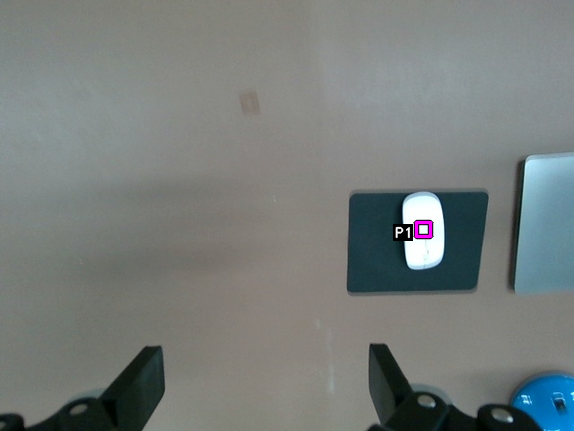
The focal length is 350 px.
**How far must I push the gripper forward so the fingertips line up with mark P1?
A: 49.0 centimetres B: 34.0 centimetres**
B

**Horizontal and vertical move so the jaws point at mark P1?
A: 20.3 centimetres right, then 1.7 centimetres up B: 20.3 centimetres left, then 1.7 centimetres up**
A

